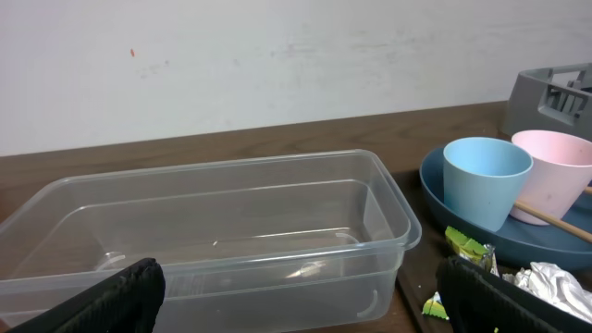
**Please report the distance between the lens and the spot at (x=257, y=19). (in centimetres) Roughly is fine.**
Approximately 51 cm.

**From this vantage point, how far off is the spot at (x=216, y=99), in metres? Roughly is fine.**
The spot at (x=216, y=99) sits about 0.57 m away.

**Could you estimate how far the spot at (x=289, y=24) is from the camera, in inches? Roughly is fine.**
I'd estimate 21 in.

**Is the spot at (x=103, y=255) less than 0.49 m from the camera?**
Yes.

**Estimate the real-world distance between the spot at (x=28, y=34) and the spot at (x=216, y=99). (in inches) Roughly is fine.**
About 12 in.

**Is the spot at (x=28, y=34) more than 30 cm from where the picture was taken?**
Yes.

